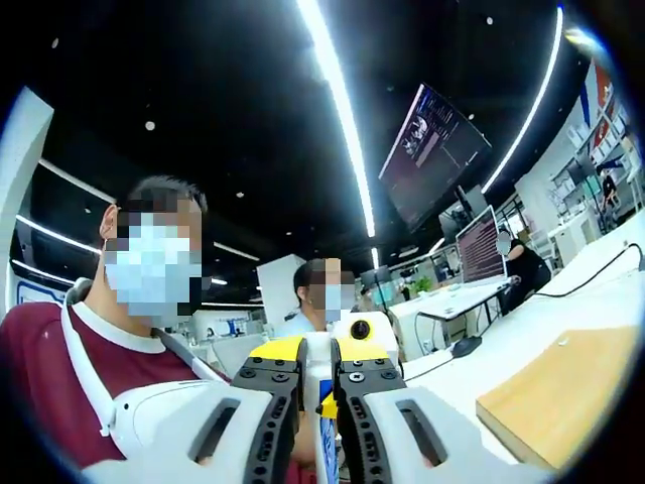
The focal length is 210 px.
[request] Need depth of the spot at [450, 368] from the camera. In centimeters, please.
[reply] The depth is 35.3 centimeters.
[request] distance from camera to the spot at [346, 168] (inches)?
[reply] The spot at [346, 168] sits about 111.7 inches away.
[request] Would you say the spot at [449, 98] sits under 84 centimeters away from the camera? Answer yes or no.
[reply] no
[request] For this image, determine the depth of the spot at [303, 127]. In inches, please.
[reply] It's roughly 82.8 inches from the lens.
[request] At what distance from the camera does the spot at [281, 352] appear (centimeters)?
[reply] The camera is 8.6 centimeters from the spot at [281, 352].
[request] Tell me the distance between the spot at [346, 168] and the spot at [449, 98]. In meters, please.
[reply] My estimate is 1.810 meters.
